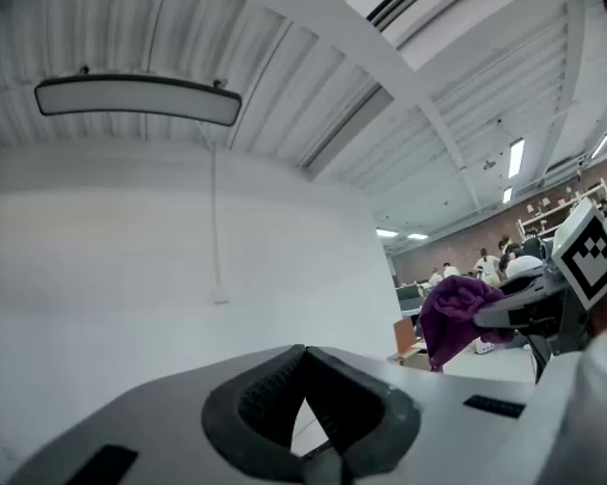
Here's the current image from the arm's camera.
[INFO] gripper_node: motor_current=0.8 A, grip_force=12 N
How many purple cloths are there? There is one purple cloth.
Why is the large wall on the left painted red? It's white, not red.
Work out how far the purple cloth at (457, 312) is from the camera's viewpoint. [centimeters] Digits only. 16.6
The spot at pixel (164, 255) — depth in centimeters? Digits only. 89.3
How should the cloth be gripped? Pinch a fold firmly.
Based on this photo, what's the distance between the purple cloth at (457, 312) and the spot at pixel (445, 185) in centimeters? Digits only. 369.7
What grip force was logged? The logged grip force was 12 N.
